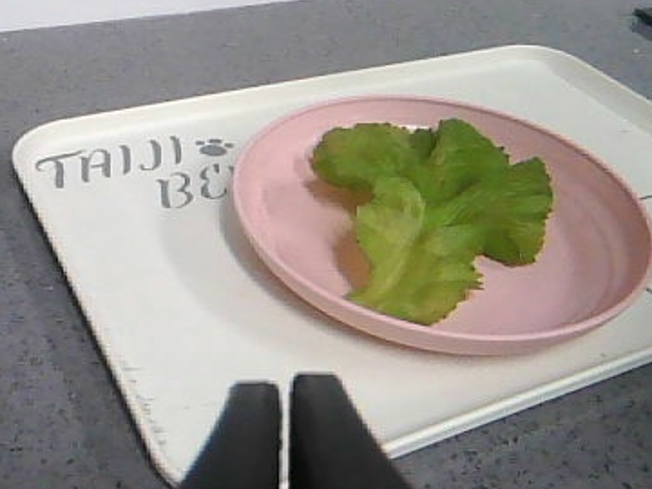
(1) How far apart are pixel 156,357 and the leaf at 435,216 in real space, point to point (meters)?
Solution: The distance from pixel 156,357 to the leaf at 435,216 is 0.154 meters.
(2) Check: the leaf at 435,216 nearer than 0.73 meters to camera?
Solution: Yes
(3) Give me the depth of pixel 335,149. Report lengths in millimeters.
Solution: Pixel 335,149 has a depth from the camera of 474 millimeters.
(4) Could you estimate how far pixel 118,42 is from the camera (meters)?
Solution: The estimated depth of pixel 118,42 from the camera is 0.606 meters.
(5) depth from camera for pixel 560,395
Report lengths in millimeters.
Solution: The range from the camera to pixel 560,395 is 375 millimeters.
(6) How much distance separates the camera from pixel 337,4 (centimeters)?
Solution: The z-distance from the camera to pixel 337,4 is 69.8 centimeters.
